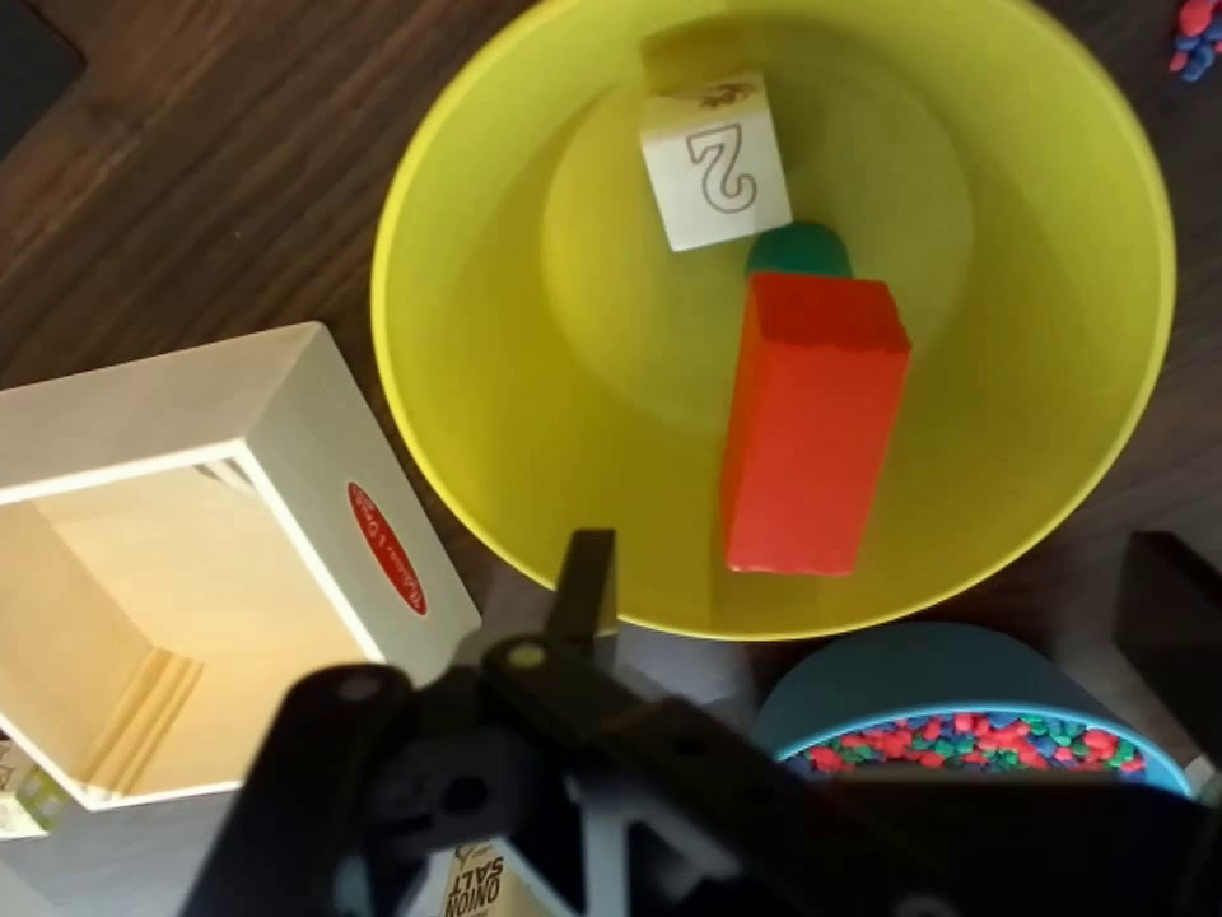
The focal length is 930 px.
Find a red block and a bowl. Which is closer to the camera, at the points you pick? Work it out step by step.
Red block: pixel (816, 447), depth ≈ 18.8 cm
Bowl: pixel (1052, 383), depth ≈ 23.6 cm
Comparison: 18.8 < 23.6
Answer: red block
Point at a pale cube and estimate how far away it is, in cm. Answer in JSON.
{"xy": [719, 172], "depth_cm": 20.8}
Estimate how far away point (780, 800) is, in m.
0.084
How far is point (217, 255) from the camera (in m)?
0.265
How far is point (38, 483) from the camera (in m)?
0.235
